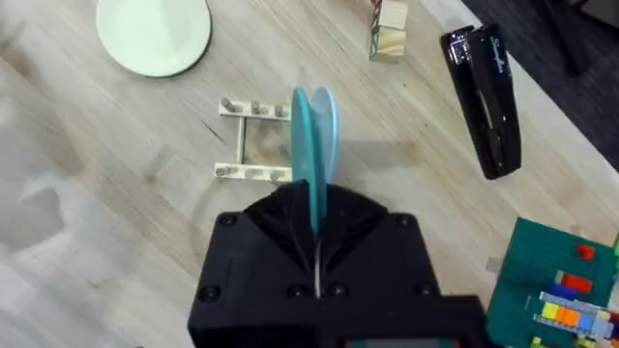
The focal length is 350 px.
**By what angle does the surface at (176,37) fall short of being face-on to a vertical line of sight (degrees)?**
2°.

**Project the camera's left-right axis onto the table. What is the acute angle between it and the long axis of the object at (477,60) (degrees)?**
71°.

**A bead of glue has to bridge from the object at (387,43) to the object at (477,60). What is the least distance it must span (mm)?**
53 millimetres.

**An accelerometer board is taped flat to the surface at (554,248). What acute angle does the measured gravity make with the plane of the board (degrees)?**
87°.

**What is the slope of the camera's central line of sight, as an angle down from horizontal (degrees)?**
82°.

